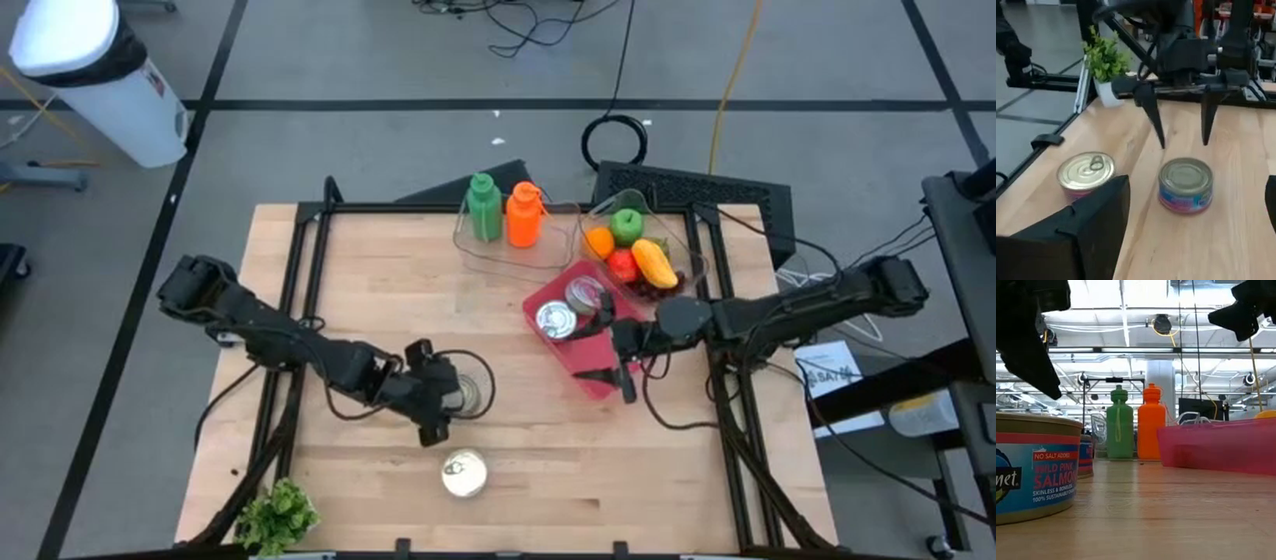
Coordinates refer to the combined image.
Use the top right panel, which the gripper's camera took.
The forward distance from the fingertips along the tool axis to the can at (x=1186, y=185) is 20.9 centimeters.
